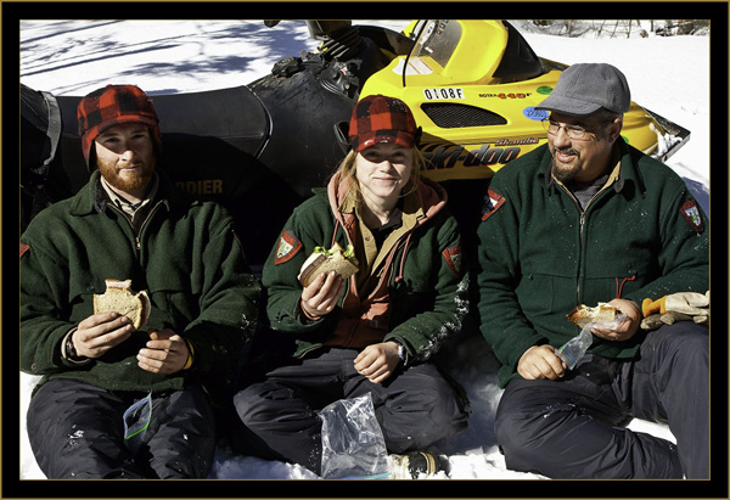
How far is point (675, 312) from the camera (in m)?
2.854
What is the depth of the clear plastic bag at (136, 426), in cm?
267.4
